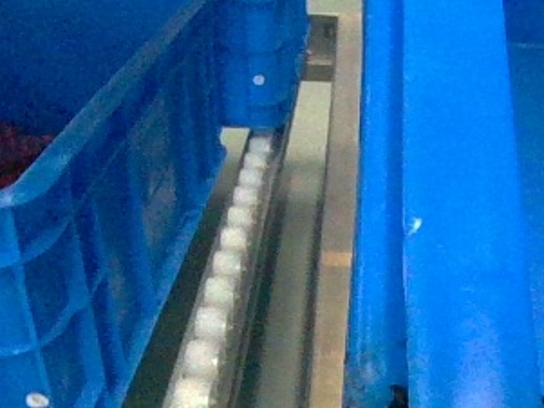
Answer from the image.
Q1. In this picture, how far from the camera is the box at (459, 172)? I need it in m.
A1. 0.094

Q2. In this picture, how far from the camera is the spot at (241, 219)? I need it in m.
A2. 0.640

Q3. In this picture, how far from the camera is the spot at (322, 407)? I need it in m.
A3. 0.322

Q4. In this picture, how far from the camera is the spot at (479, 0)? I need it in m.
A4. 0.113

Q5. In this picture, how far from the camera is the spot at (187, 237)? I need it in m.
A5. 0.581

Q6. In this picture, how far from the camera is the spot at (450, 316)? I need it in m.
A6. 0.083

